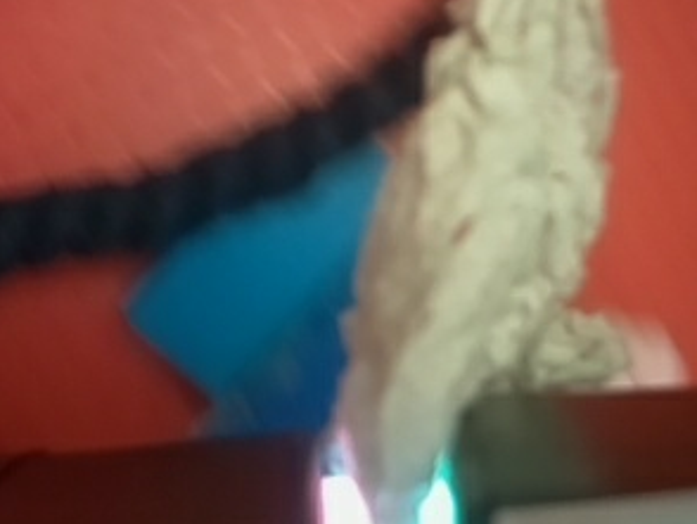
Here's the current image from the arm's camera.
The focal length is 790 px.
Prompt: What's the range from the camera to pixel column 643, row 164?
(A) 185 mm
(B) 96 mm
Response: A

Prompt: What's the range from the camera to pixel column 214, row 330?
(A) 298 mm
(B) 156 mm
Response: B

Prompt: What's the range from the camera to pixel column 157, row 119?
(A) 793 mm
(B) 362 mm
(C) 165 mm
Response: C

